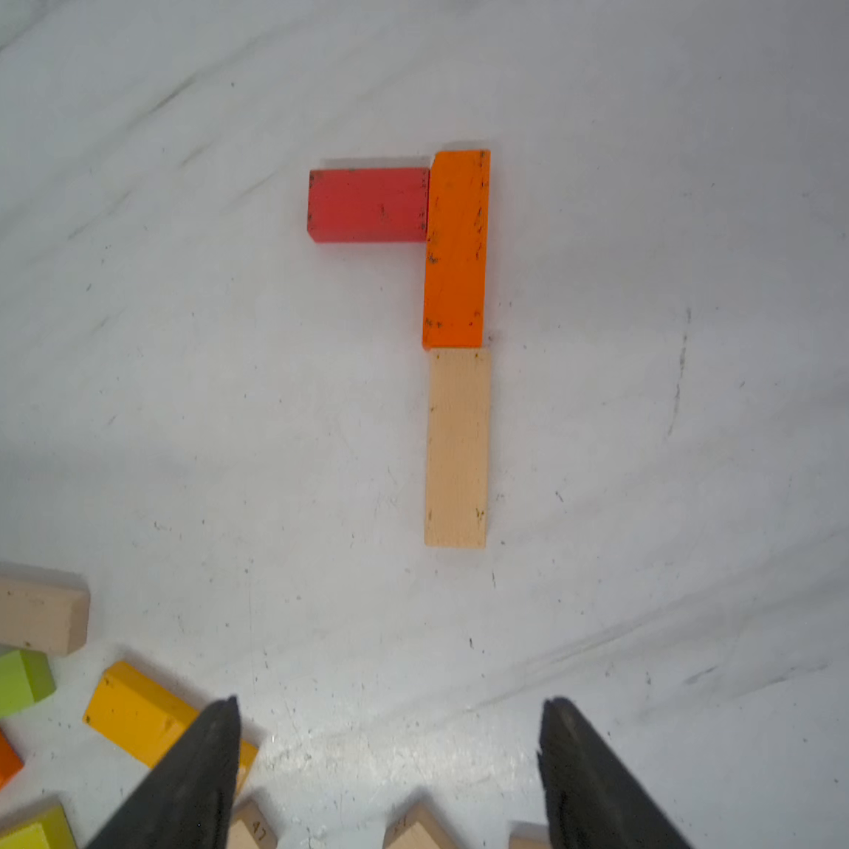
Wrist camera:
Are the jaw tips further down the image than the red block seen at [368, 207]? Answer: Yes.
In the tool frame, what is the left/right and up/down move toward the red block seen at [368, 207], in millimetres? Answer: The sideways and vertical offset from the gripper's axis to the red block seen at [368, 207] is 14 millimetres left and 75 millimetres up.
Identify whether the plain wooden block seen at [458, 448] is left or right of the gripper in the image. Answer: It's right for the plain wooden block seen at [458, 448].
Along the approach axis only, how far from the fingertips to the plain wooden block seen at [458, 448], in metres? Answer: The plain wooden block seen at [458, 448] is 0.149 metres ahead.
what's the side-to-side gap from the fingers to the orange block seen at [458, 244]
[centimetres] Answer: For the orange block seen at [458, 244]: 3.1 centimetres right.
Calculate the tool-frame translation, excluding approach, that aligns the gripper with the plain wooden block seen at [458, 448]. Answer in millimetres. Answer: To line the gripper up with the plain wooden block seen at [458, 448] in its own frame, it should move 31 millimetres right and 20 millimetres down.
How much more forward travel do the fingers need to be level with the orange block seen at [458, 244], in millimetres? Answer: 192 millimetres along the approach axis.
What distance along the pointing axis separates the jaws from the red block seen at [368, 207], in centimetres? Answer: The red block seen at [368, 207]: 20.7 centimetres.
